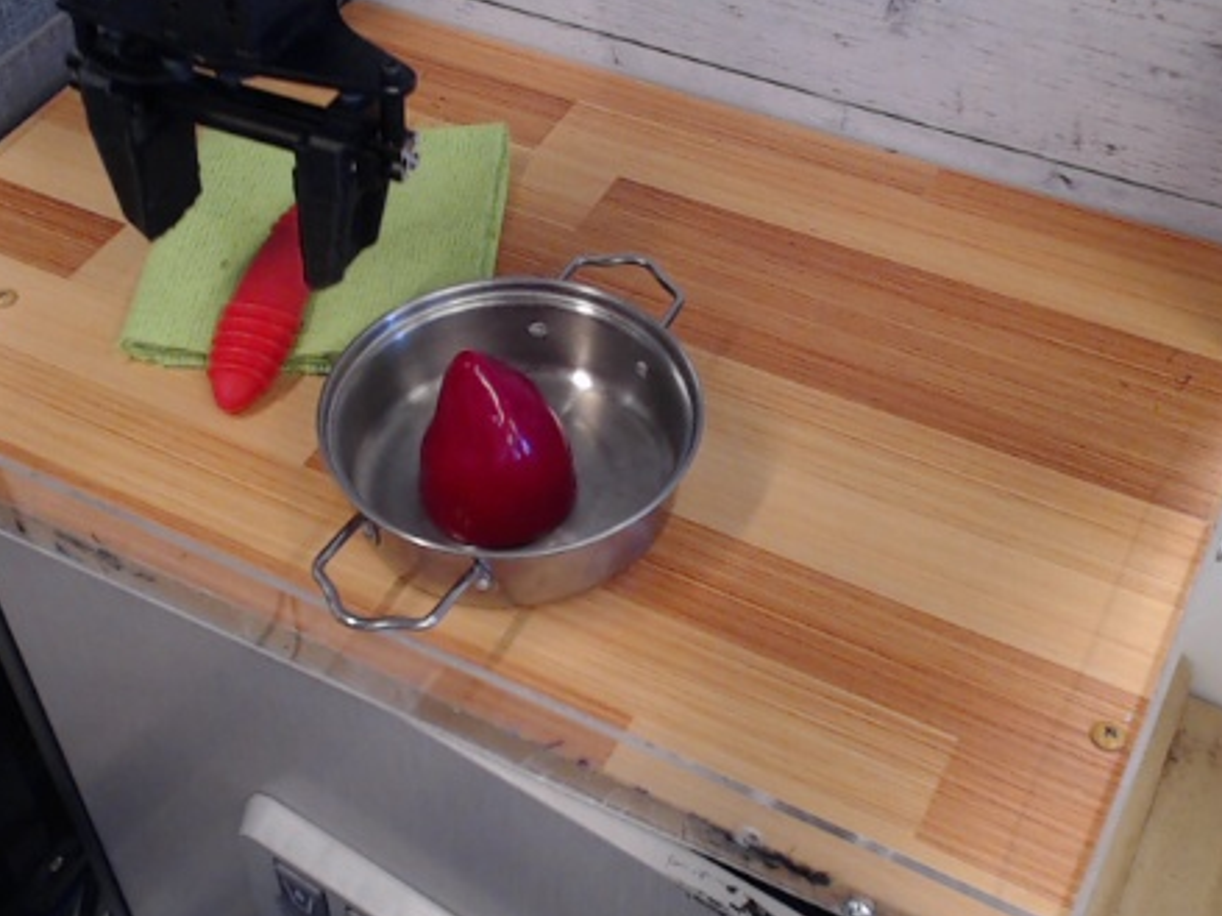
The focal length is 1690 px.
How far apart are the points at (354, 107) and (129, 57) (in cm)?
6.7
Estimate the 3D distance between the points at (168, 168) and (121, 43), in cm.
4.1
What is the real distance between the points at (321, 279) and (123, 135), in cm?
6.5
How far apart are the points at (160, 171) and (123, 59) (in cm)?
3.6
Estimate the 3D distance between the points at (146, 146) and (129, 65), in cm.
2.3
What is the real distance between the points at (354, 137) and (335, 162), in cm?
0.8
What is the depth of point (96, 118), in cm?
45.1
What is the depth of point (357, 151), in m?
0.430
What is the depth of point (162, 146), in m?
0.469
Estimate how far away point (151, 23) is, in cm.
43.5
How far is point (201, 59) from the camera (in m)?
0.424
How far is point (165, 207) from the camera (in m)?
0.479
